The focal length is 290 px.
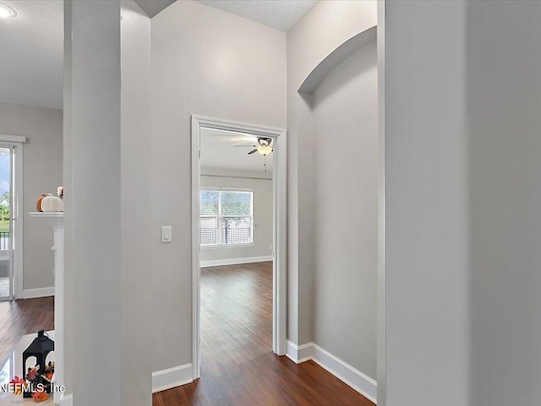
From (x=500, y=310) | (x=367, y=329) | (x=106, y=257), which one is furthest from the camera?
(x=367, y=329)

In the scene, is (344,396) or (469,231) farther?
(344,396)

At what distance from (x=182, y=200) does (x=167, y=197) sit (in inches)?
4.3

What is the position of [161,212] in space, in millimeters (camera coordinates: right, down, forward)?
(-811, 70, 2162)

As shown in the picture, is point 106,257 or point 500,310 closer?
point 500,310

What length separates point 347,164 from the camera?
2.30 m

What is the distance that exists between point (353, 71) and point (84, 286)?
7.32ft

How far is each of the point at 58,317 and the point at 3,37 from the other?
2.67 meters

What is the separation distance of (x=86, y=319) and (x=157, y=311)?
80 cm

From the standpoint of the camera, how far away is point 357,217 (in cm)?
220

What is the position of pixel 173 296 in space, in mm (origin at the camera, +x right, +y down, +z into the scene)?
(-731, 700, 2199)

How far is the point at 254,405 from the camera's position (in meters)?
1.99

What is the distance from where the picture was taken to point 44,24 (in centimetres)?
254

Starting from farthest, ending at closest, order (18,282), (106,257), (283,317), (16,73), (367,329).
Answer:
(18,282) > (16,73) > (283,317) > (367,329) > (106,257)

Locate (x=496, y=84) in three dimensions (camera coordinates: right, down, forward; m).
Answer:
(0.17, -0.09, 0.23)

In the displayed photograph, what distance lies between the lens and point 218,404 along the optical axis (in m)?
1.99

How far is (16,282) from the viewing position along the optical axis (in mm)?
4278

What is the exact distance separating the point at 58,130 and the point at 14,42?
1.98 meters

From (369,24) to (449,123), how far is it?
208 cm

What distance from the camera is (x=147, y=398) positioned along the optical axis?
1.61 m

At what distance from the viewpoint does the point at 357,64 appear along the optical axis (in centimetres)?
223

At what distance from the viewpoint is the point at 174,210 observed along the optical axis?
7.29ft

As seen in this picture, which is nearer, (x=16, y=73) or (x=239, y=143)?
(x=16, y=73)
